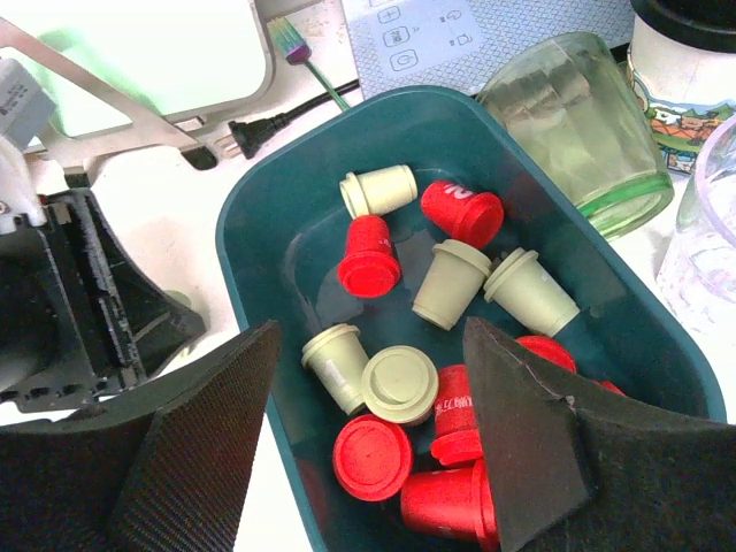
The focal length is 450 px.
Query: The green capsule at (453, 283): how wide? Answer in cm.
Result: 2.9 cm wide.
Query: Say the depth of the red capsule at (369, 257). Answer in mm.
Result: I'd estimate 258 mm.
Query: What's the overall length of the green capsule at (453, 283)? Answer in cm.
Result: 4.6 cm or so.
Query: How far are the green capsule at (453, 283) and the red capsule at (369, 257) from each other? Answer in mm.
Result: My estimate is 49 mm.
